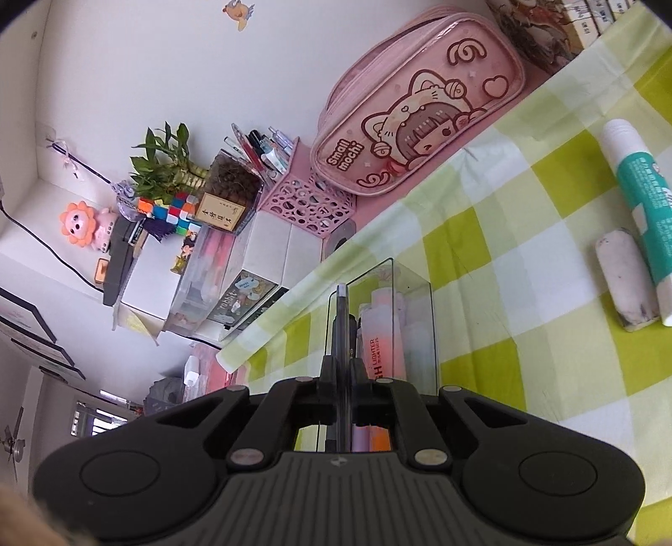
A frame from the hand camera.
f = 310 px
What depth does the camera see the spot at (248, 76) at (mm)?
The spot at (248, 76) sits about 284 mm away.
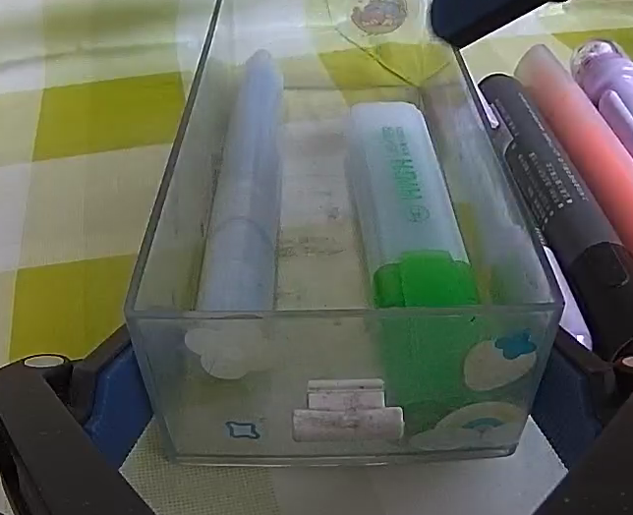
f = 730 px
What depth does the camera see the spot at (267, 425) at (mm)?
The spot at (267, 425) sits about 129 mm away.
